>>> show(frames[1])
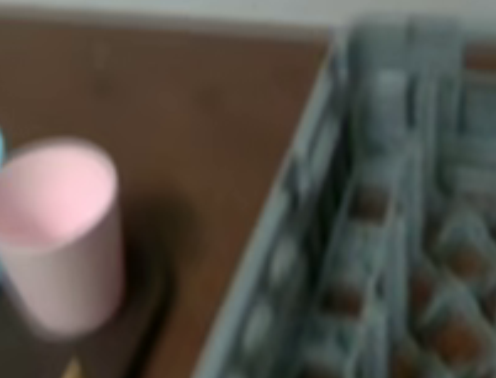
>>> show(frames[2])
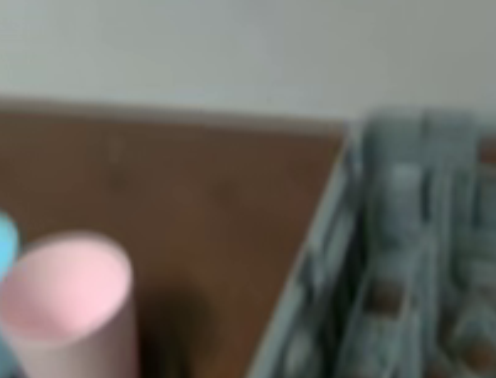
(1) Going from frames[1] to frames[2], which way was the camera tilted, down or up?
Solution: Up.
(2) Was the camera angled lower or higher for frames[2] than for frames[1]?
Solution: Higher.
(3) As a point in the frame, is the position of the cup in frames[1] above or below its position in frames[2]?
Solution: Above.
